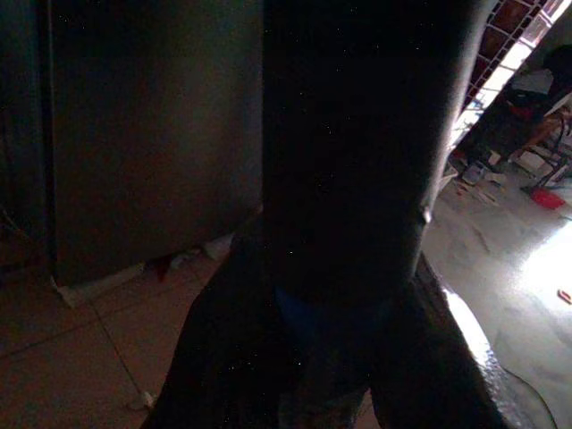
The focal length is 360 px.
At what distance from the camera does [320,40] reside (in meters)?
0.061

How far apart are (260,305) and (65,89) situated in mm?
613

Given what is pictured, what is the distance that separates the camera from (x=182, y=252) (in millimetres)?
1105

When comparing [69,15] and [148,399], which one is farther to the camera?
[148,399]

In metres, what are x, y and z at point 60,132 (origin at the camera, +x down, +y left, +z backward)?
(-0.123, 0.361, -0.585)

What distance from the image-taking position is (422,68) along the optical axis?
0.062 metres

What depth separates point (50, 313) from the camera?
854 millimetres

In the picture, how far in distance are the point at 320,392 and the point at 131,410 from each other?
869 millimetres

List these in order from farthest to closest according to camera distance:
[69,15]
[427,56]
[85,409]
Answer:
[85,409], [69,15], [427,56]

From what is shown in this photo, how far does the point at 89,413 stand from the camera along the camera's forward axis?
742 millimetres

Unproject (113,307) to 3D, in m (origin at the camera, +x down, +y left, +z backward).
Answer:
(0.244, 0.432, -0.918)

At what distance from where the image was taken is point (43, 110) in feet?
1.852

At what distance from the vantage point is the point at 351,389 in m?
0.071

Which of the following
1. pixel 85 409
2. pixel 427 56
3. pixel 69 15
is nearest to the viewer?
pixel 427 56

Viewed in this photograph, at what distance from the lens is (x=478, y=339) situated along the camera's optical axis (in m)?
0.064

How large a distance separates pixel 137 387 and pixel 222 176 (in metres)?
0.522

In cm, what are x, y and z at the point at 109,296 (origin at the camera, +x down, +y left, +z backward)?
(22.0, 45.1, -93.2)

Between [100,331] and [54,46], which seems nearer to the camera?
[54,46]

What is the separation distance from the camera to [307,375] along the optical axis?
0.217ft

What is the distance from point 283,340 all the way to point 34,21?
601 millimetres

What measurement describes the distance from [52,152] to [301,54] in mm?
673

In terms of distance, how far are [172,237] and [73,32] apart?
558 millimetres

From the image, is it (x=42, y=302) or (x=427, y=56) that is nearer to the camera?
(x=427, y=56)
